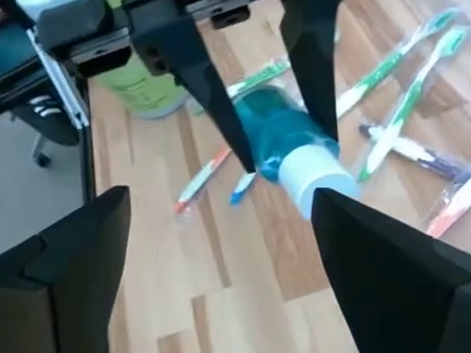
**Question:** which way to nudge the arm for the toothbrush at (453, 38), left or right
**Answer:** For the toothbrush at (453, 38), it's right.

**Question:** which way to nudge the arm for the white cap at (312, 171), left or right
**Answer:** For the white cap at (312, 171), it's right.

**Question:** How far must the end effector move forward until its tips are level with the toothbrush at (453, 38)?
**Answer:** The toothbrush at (453, 38) is 29.4 centimeters ahead.

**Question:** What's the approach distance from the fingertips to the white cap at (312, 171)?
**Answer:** Around 3.2 centimeters forward.

